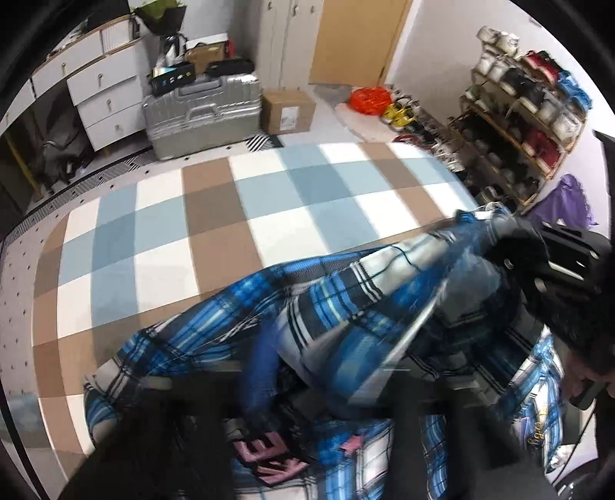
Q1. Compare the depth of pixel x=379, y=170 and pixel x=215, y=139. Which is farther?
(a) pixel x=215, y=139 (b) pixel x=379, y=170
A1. a

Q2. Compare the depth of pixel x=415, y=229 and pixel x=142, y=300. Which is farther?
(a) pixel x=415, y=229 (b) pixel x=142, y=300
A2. a

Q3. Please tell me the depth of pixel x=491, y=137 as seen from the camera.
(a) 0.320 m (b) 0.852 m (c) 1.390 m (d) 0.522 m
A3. b

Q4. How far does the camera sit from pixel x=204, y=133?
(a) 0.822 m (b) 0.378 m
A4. a

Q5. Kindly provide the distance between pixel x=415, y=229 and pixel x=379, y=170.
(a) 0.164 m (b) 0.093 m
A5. b

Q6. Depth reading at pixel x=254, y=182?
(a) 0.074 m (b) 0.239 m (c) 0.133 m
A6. b

